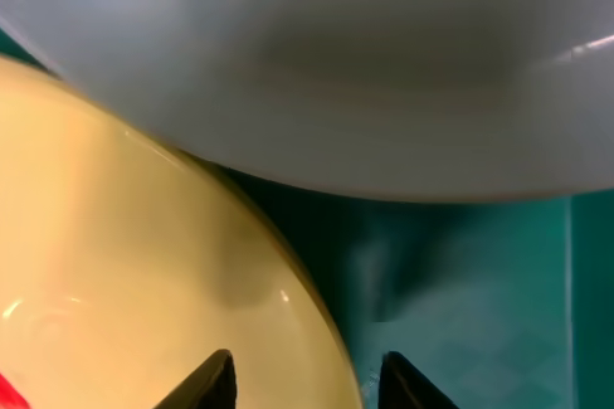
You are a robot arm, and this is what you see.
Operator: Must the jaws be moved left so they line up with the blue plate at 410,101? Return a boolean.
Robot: False
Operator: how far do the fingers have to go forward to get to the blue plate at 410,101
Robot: ~1.3cm.
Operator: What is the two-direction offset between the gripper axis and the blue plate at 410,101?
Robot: Right: 2.1cm and up: 6.0cm.
